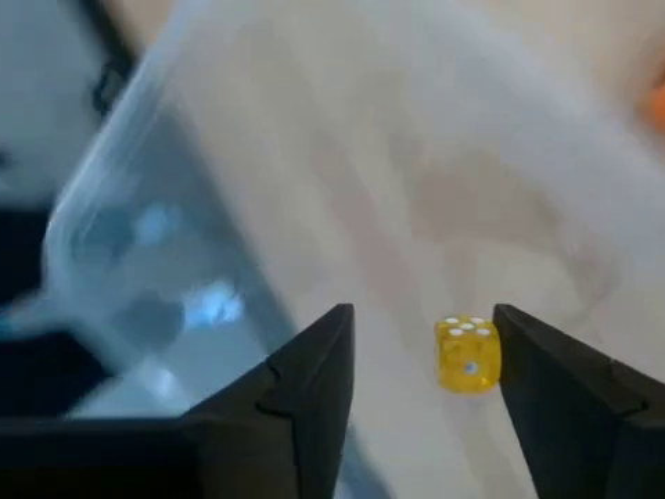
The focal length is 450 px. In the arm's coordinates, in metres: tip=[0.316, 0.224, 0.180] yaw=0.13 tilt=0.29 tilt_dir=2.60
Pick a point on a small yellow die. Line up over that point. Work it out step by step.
Small yellow die: at (468, 355)
Going straight down, the gripper lands at: (431, 324)
Offset right in the image ≈ 0.010 m
Offset up in the image ≈ -0.002 m
Image right, in the arm's axes = (cos(yaw), sin(yaw)) = (cos(0.13), sin(0.13)) = (0.992, 0.130)
Image up, in the arm's axes = (-sin(yaw), cos(yaw)) = (-0.130, 0.992)
Move = offset right × image right + offset up × image up = 0.010 × (0.992, 0.130) + (-0.002) × (-0.130, 0.992) = (0.010, -0.001) m
New position = tip + move = (0.316, 0.224) + (0.010, -0.001) = (0.326, 0.223) m
Length of the move = √(0.010² + (-0.001)²) = 0.010 m
Already lined up (within 0.02 m)? 0.010 < 0.02, so yes
